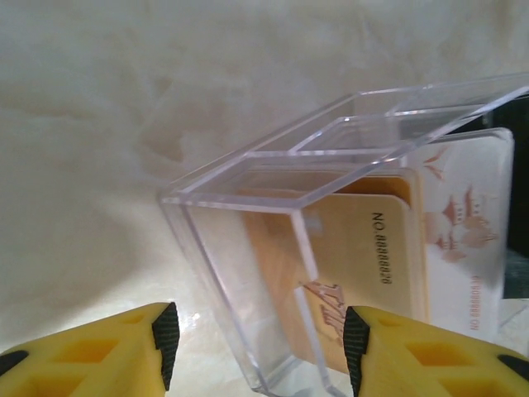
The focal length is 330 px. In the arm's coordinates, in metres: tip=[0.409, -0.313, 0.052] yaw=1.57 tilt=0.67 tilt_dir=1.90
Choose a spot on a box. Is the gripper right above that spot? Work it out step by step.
Box: pixel (240, 274)
Where the gripper would land: (206, 275)
Gap right in the picture ≈ 0.014 m
Gap up in the picture ≈ -0.003 m
Picture right, in the arm's axes = (cos(yaw), sin(yaw)) = (cos(1.57), sin(1.57)) = (0.001, 1.000)
Picture up, in the arm's axes = (-sin(yaw), cos(yaw)) = (-1.000, 0.001)
Move = gap right × picture right + gap up × picture up = 0.014 × (0.001, 1.000) + (-0.003) × (-1.000, 0.001) = (0.003, 0.014) m
New position = tip + move = (0.409, -0.313) + (0.003, 0.014) = (0.412, -0.299) m
Length of the move = √(0.003² + 0.014²) = 0.014 m
Lined up (within 0.02 m)? 0.014 < 0.02, so yes
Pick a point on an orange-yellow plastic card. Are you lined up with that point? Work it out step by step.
Orange-yellow plastic card: pixel (364, 249)
Where the gripper would land: (206, 275)
Gap right in the picture ≈ 0.026 m
Gap up in the picture ≈ 0.020 m
Picture right, in the arm's axes = (cos(yaw), sin(yaw)) = (cos(1.57), sin(1.57)) = (0.001, 1.000)
Picture up, in the arm's axes = (-sin(yaw), cos(yaw)) = (-1.000, 0.001)
Move = gap right × picture right + gap up × picture up = 0.026 × (0.001, 1.000) + 0.020 × (-1.000, 0.001) = (-0.020, 0.026) m
New position = tip + move = (0.409, -0.313) + (-0.020, 0.026) = (0.389, -0.287) m
Length of the move = √((-0.020)² + 0.026²) = 0.033 m
Lined up (within 0.02 m)? 0.033 ≥ 0.02, so no
